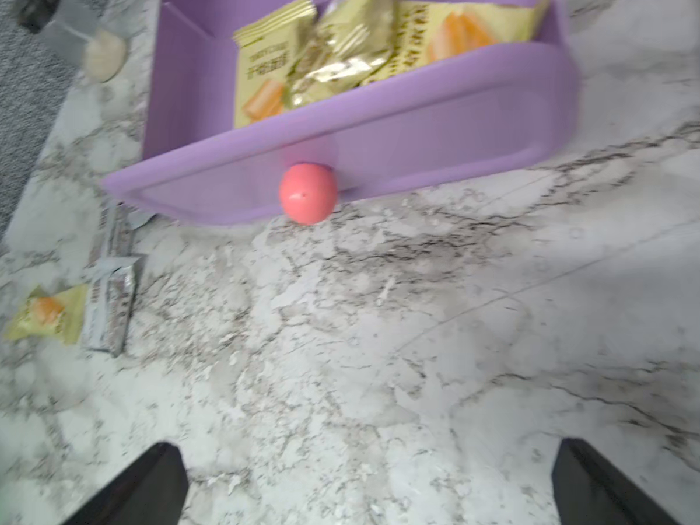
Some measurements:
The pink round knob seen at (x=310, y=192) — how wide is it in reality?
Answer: 23 mm
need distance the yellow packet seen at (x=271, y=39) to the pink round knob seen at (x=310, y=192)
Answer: 111 mm
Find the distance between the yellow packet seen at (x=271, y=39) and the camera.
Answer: 216 mm
